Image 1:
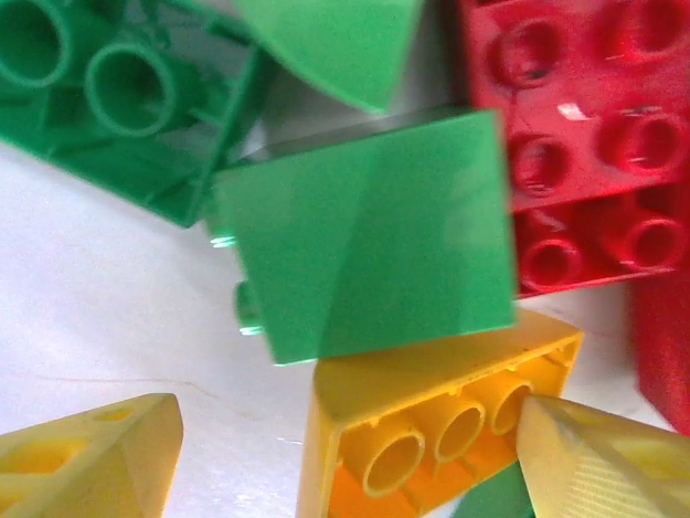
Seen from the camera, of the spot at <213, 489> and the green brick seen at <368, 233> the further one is the spot at <213, 489>.
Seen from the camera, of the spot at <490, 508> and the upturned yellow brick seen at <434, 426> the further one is the spot at <490, 508>.
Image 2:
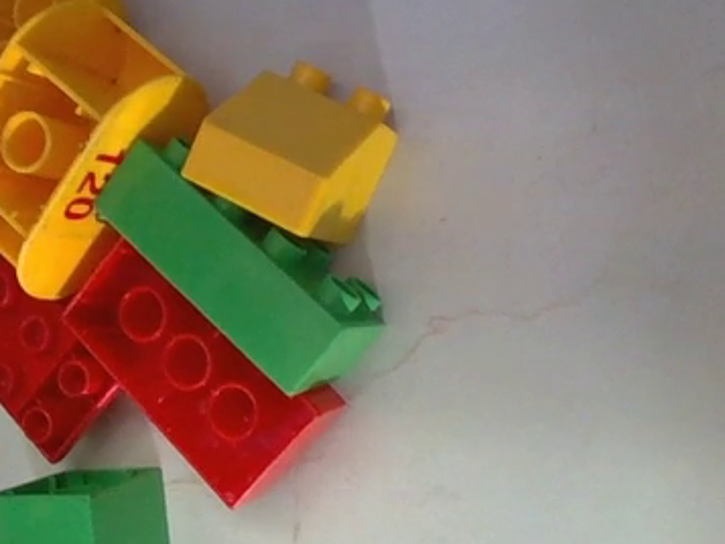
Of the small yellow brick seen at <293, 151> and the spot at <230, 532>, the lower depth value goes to the small yellow brick seen at <293, 151>.
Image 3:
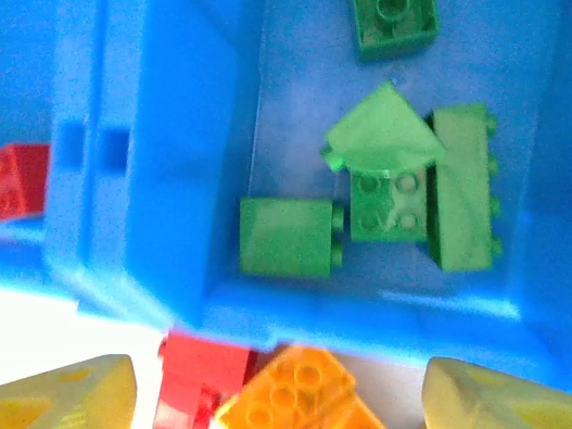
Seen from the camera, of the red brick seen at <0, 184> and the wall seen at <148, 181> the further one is the red brick.
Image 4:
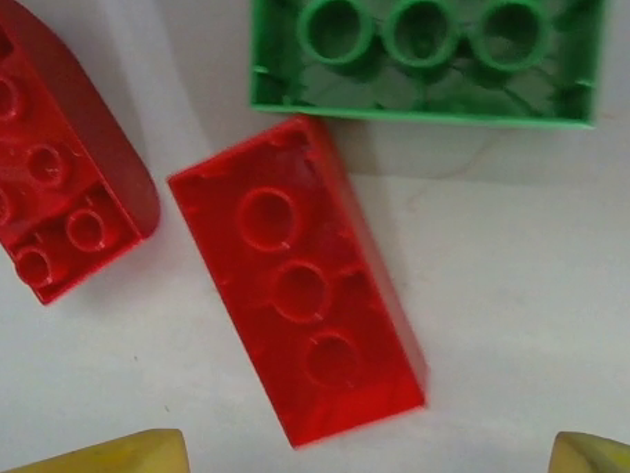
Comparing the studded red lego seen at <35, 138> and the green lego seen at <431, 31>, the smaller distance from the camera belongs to the green lego.
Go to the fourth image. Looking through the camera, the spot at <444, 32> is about 10.1 cm away.
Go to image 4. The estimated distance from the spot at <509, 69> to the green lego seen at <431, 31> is 1.6 cm.
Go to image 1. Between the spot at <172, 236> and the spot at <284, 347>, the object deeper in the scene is the spot at <172, 236>.
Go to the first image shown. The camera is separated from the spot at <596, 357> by 10.2 cm.
